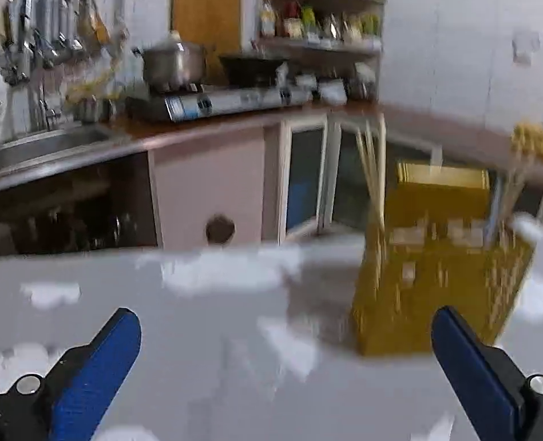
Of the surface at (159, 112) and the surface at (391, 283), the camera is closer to the surface at (391, 283).
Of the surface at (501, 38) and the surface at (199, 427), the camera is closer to the surface at (199, 427).
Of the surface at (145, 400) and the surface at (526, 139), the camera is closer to the surface at (145, 400).
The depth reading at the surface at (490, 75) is 147 cm.
